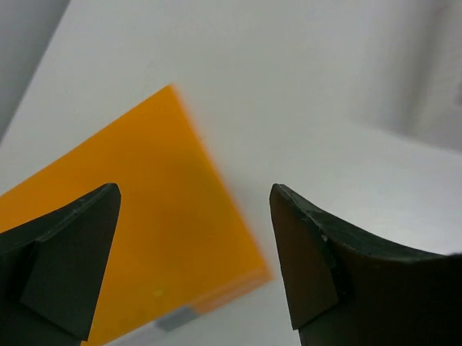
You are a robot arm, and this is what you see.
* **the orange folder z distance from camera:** 0.33 m
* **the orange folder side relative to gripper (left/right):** left
